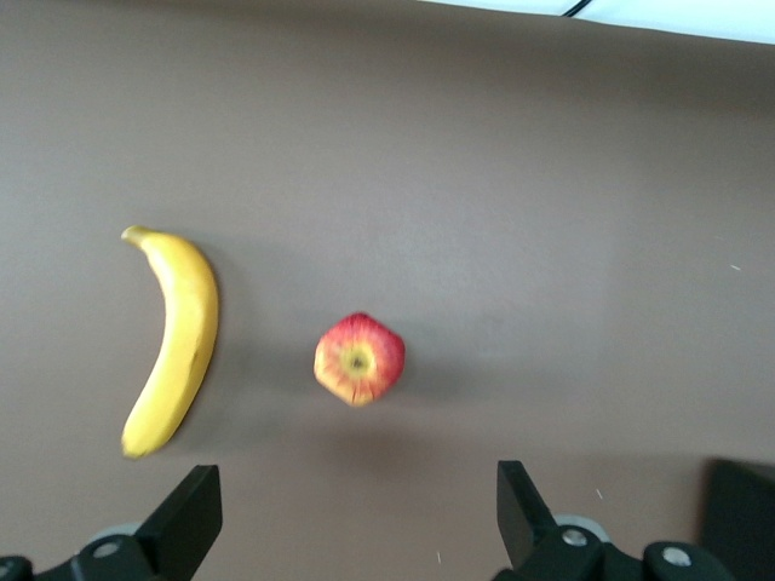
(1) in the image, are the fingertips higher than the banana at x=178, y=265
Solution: No
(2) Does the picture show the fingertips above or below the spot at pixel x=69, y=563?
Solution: Above
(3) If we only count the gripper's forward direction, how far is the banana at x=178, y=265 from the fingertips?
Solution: Approx. 22 cm
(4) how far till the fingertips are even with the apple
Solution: Approx. 18 cm
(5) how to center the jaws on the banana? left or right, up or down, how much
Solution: 16 cm to the left; 7 cm up
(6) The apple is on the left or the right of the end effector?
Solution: Left
